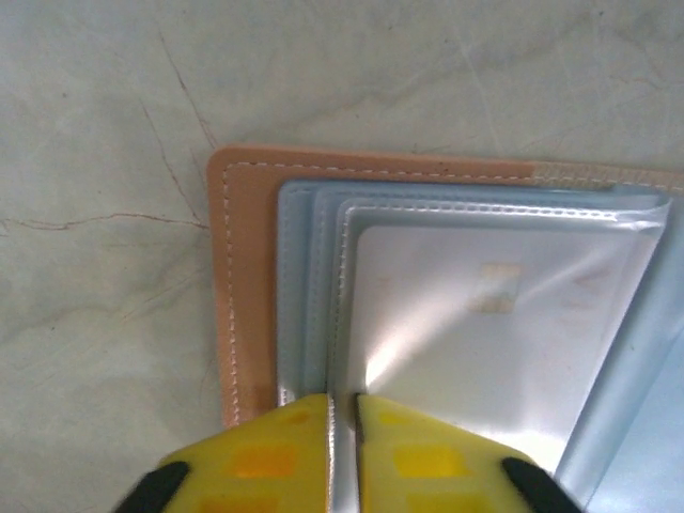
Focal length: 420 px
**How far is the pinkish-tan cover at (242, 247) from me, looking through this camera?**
Roughly 8.3 cm.

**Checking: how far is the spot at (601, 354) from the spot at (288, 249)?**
That's roughly 8.1 cm.

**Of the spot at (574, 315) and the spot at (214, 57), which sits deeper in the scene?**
the spot at (574, 315)

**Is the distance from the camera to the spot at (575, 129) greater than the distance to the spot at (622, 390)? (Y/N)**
N

